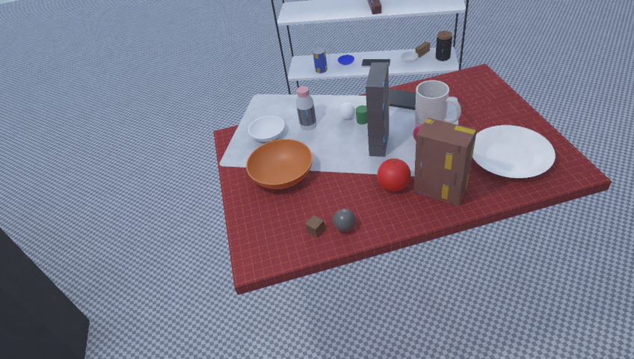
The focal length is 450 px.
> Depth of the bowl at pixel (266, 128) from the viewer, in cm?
Somewhere near 119.6 centimetres.
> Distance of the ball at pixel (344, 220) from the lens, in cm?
Roughly 89.2 centimetres.
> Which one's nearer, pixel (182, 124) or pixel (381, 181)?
It looks like pixel (381, 181) is nearer.
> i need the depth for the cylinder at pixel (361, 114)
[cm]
Approximately 114.5 centimetres.
